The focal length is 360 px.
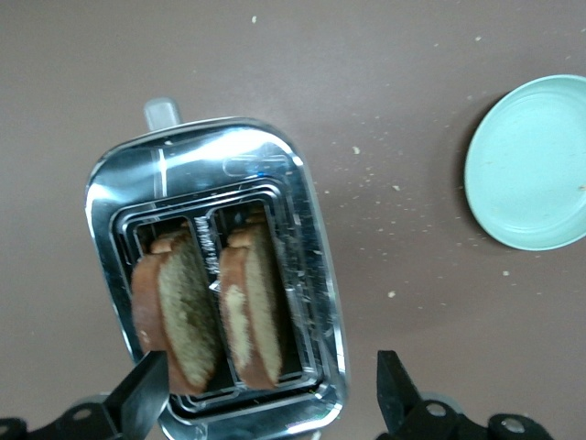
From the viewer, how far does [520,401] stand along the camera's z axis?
0.494 meters

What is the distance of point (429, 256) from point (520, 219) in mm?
119

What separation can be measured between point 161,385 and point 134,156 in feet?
0.463

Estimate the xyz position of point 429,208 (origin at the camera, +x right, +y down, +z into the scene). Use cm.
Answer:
(16.2, -1.9, 42.8)

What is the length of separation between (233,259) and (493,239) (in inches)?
14.20

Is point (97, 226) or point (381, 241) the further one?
point (381, 241)

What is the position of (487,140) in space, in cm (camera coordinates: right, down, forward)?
(22.3, -9.7, 41.0)

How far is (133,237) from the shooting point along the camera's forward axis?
231 mm

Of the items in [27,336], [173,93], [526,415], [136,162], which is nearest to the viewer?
[136,162]

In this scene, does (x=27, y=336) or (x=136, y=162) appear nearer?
(x=136, y=162)

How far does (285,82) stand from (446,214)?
0.246 m

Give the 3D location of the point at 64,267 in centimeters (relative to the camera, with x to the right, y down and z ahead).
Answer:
(-27.2, 5.1, 41.4)

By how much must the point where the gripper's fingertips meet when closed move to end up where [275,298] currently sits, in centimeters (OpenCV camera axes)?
(-0.4, -1.0, 8.8)

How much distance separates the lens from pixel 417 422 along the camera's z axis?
99 mm

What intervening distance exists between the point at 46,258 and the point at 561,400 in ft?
2.312

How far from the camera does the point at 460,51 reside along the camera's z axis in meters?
0.393

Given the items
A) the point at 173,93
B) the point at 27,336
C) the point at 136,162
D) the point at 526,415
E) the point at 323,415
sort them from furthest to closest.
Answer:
the point at 526,415 → the point at 27,336 → the point at 173,93 → the point at 323,415 → the point at 136,162

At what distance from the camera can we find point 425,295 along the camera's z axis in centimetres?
45.2

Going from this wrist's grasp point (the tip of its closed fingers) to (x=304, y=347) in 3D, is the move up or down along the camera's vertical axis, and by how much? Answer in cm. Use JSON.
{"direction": "down", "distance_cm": 2.8}

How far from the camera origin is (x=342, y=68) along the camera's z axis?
1.278ft

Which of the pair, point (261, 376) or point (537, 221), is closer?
point (261, 376)

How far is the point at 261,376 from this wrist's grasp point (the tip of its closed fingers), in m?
0.070

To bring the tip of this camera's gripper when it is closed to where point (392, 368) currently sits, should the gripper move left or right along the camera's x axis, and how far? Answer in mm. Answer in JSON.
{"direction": "right", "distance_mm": 46}

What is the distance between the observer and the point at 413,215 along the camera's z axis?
429 millimetres

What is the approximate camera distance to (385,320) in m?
0.455

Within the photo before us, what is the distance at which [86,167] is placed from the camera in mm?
393

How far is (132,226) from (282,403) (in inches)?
6.57
